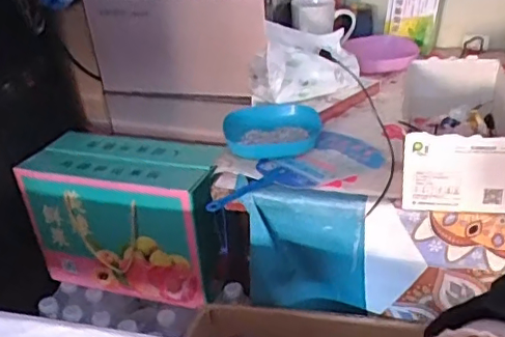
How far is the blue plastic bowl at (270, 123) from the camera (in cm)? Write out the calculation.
Edge pixels: (223, 134), (322, 128)
Actual span ≈ 14.2 cm
Span in the image = sqrt((322 - 223)^2 + (134 - 128)^2) = 99 px
Focal length ≈ 590 px
Distance = focal length * actual span / span in the image = 590 * 14.2 / 99 = 84.6 cm
